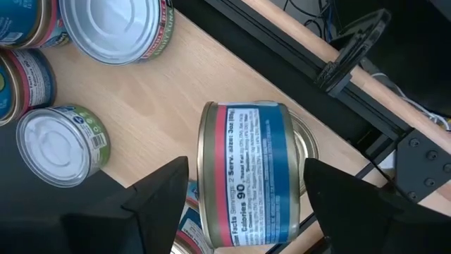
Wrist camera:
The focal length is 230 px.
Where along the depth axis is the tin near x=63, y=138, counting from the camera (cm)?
22 cm
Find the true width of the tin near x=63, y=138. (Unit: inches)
4 in
